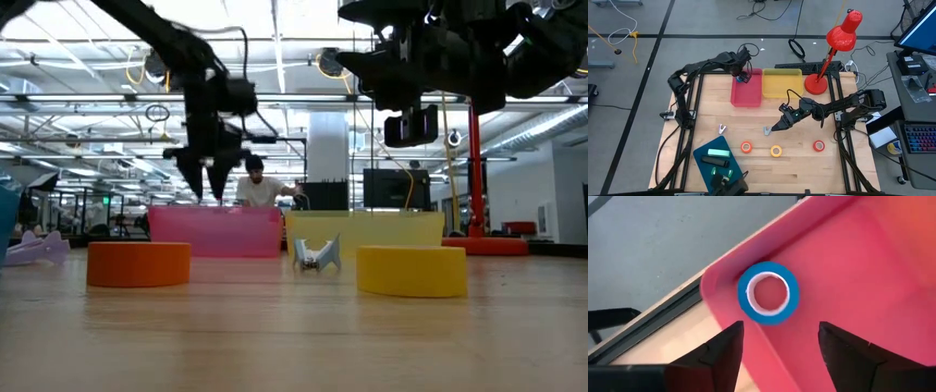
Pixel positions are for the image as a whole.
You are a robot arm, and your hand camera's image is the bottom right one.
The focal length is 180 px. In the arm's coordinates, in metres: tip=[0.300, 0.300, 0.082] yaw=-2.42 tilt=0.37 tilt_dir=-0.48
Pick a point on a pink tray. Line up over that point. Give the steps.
Pink tray: pixel (860, 294)
Going straight down, the gripper lands at: (782, 315)
Offset right in the picture ≈ 0.075 m
Offset up in the picture ≈ 0.019 m
Picture right, in the arm's axes = (cos(yaw), sin(yaw)) = (cos(-2.42), sin(-2.42)) = (-0.751, -0.661)
Picture up, in the arm's axes = (-sin(yaw), cos(yaw)) = (0.661, -0.751)
Move = offset right * picture right + offset up * picture up = 0.075 * (-0.751, -0.661) + 0.019 * (0.661, -0.751) = (-0.044, -0.064) m
Goal = tip + move = (0.300, 0.300) + (-0.044, -0.064) = (0.256, 0.236) m
Distance to move = sqrt((-0.044)^2 + (-0.064)^2) = 0.078 m
Lined up before the move (within 0.02 m)? 0.078 >= 0.02, so no
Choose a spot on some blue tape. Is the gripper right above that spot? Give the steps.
Blue tape: pixel (768, 293)
Going straight down, the gripper lands at: (782, 315)
Offset right in the picture ≈ -0.015 m
Offset up in the picture ≈ 0.020 m
Picture right, in the arm's axes = (cos(yaw), sin(yaw)) = (cos(-2.42), sin(-2.42)) = (-0.751, -0.661)
Picture up, in the arm's axes = (-sin(yaw), cos(yaw)) = (0.661, -0.751)
Move = offset right * picture right + offset up * picture up = -0.015 * (-0.751, -0.661) + 0.020 * (0.661, -0.751) = (0.024, -0.005) m
Goal = tip + move = (0.300, 0.300) + (0.024, -0.005) = (0.324, 0.295) m
Distance to move = sqrt(0.024^2 + (-0.005)^2) = 0.025 m
Lined up (within 0.02 m)? 0.025 >= 0.02, so no
